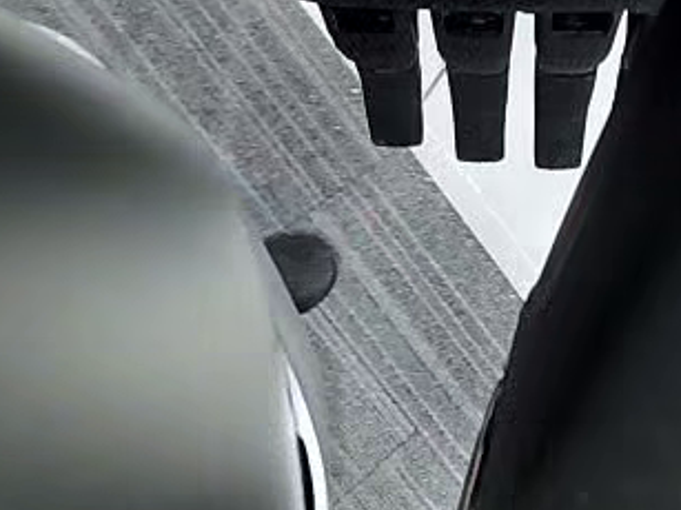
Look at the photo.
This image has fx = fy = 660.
Input: Give me the depth of the surface at column 573, row 94. In centimetres, please. Reply in plain English.
Output: Estimated at 12 cm.
Input: Please tell me the depth of the surface at column 364, row 480 as seen from the camera. In centimetres, please. Reply in plain English.
Output: The camera is 59 cm from the surface at column 364, row 480.
Input: How far does the camera sit from the surface at column 105, row 457 (centimetres)? Reply in plain English.
Output: Approximately 14 cm.
Input: Measure how far the surface at column 480, row 349 and the surface at column 573, row 94 are from each other. In centimetres, please. Reply in plain English.
Output: Best guess: 50 cm.
Input: What depth would a depth sensor at the camera report for the surface at column 398, row 242 (centimetres)? Reply in plain English.
Output: Close to 60 cm.
Input: Q: distance between the surface at column 105, row 457 and the surface at column 309, row 298 (centimetres)? Reply in plain English.
Output: Straight line: 46 cm.
